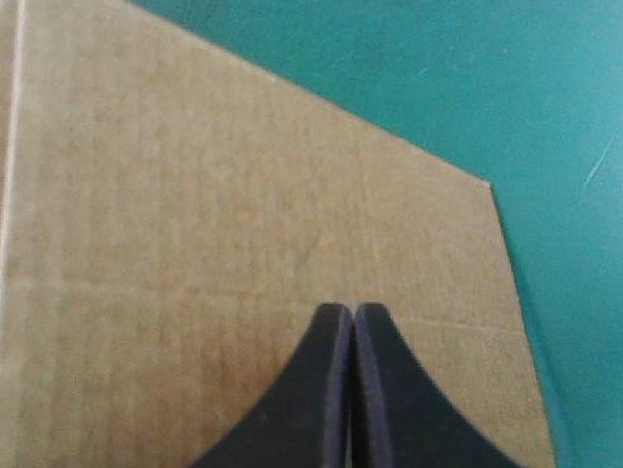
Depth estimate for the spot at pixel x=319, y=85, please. 301 millimeters
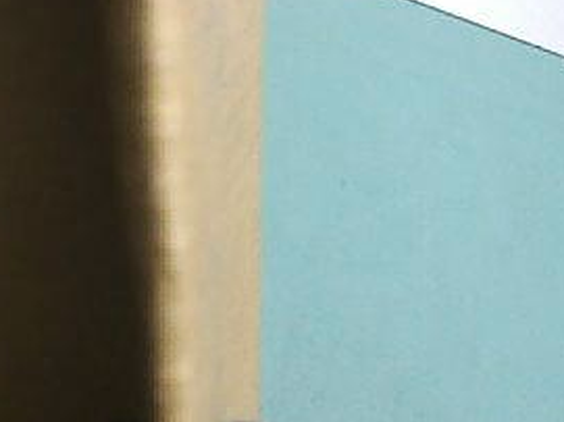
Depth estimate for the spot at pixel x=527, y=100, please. 620 millimeters
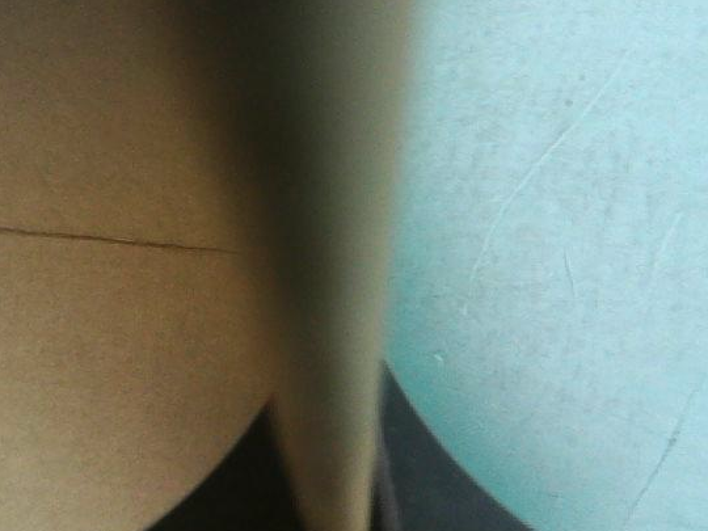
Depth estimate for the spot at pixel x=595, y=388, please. 186 millimeters
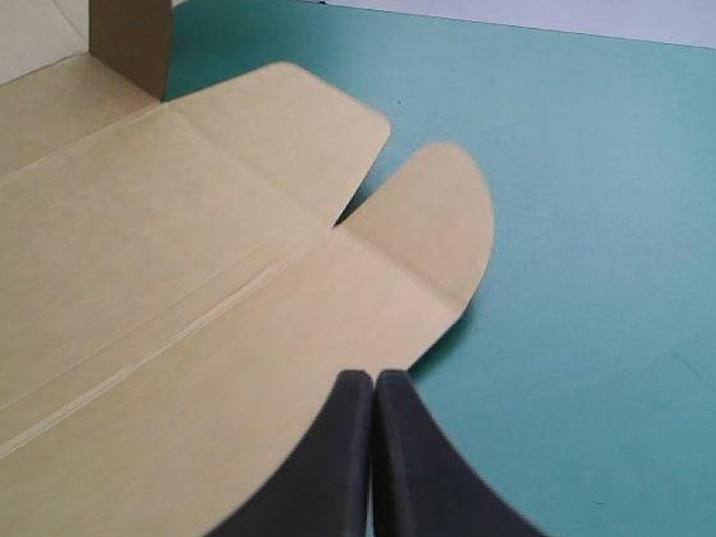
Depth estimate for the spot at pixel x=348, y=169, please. 452 millimeters
